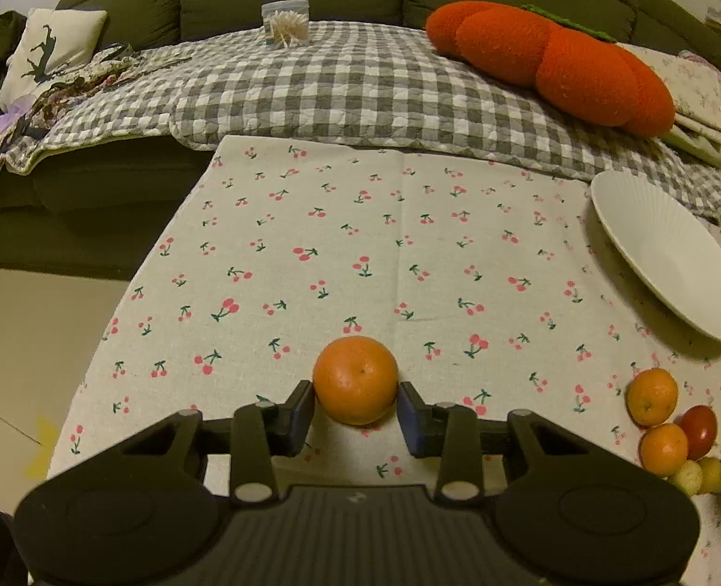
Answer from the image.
Q1. Is pixel (163, 42) more in the foreground than pixel (305, 221)?
A1. No.

Q2. What is the true 3D distance from pixel (391, 128) to pixel (163, 42)? (in m) Round it.
A2. 0.81 m.

Q3. I'm trying to figure out if pixel (335, 387) or pixel (615, 301) is closer to the camera. Which?
A3. Pixel (335, 387).

Q4. Compute the depth of pixel (571, 279) in camera coordinates. (in m) Round it.
A4. 0.22 m.

Q5. Pixel (66, 253) closer than pixel (391, 128)?
A5. No.

